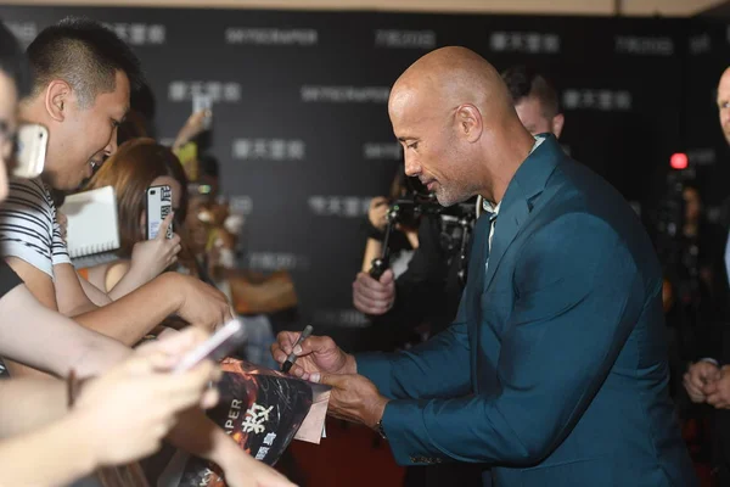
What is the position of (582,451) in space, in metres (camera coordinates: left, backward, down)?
(-0.43, -1.77, 0.41)

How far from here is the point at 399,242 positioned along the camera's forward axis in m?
3.45

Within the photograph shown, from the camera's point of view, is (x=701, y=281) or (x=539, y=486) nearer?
(x=539, y=486)

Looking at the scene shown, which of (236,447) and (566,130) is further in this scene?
(566,130)

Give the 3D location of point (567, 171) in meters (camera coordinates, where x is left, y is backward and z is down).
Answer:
(-0.42, -1.87, -0.15)

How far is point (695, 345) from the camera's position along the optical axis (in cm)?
399

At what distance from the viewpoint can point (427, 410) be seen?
5.90 ft

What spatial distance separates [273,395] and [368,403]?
14.9 inches

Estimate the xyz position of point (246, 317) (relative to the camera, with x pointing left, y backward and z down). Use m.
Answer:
(0.59, -4.49, 0.37)

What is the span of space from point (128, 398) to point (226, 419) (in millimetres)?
553

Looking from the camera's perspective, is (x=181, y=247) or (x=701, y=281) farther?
(x=701, y=281)

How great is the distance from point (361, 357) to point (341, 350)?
55 millimetres

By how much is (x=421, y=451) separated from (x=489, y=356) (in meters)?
0.24

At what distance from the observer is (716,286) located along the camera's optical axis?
9.50ft

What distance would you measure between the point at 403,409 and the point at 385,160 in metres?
4.28

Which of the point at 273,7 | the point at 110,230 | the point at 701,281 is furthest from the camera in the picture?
the point at 273,7

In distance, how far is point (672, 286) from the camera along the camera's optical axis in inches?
171

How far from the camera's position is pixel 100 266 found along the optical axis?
2926mm

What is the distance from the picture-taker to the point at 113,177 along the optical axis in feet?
8.90

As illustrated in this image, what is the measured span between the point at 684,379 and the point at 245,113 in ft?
13.0

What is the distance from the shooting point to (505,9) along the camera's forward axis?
239 inches

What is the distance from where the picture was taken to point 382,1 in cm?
605

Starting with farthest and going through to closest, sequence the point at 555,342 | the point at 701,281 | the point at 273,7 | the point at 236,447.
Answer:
the point at 273,7 > the point at 701,281 > the point at 555,342 > the point at 236,447
